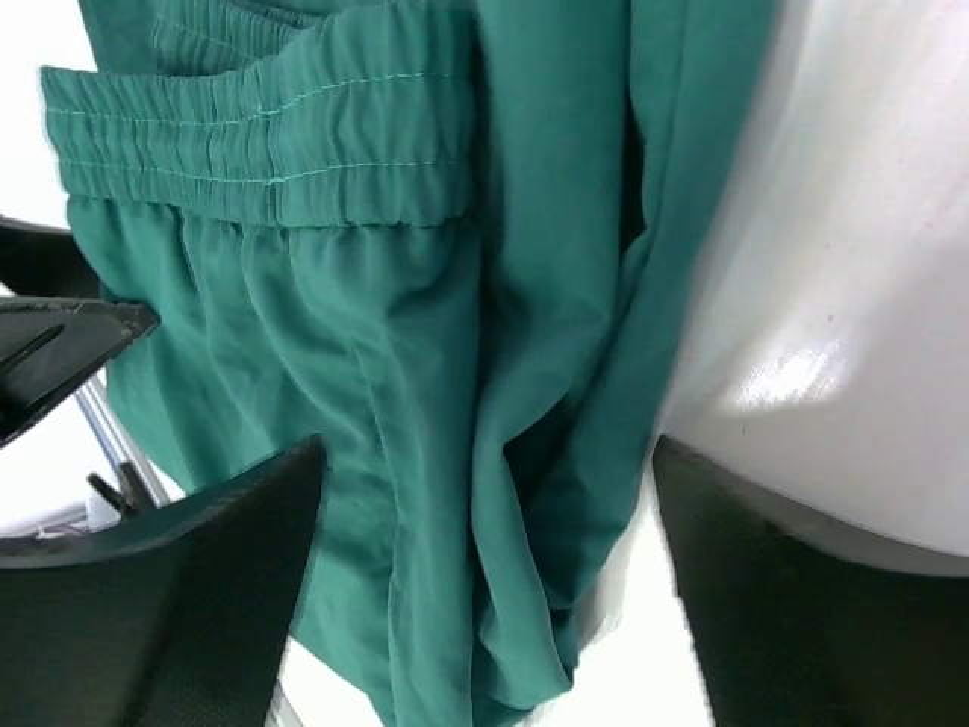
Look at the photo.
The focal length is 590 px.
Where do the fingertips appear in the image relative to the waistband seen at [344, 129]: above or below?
below
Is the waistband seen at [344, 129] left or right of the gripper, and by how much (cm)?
3.3 centimeters to the left
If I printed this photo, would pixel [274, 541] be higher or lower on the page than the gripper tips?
lower
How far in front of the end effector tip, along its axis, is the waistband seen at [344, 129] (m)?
roughly 0.048 meters
